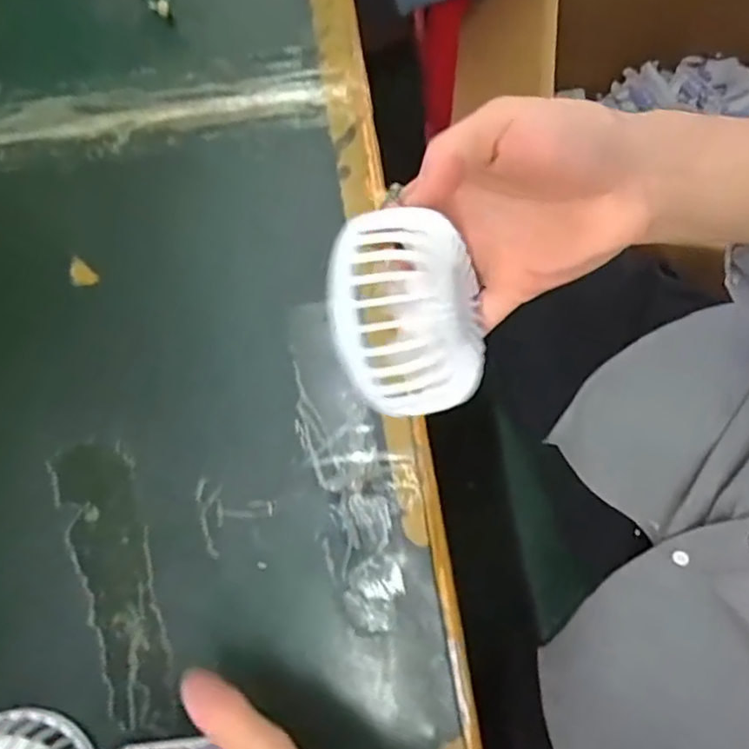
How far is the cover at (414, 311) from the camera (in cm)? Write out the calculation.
Edge pixels: (402, 206), (402, 418)
Physical size ≈ 8.9 cm
Size in pixels = 418 - 206 = 212 px
Focal length ≈ 630 px
Distance = focal length · physical size / size in pixels = 630 · 8.9 / 212 = 26.4 cm
